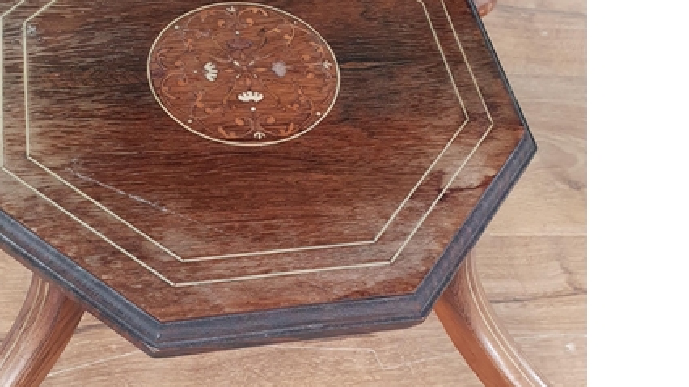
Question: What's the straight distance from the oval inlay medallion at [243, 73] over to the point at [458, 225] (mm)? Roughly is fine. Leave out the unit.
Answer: 173

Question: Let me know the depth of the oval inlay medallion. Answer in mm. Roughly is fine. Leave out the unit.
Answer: 925

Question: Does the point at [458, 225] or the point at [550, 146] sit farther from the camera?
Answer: point at [550, 146]

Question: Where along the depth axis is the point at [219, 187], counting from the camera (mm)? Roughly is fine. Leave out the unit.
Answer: 860

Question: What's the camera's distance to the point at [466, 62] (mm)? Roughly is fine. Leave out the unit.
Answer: 952

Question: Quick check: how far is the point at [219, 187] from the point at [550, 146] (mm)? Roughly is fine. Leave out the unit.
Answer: 571

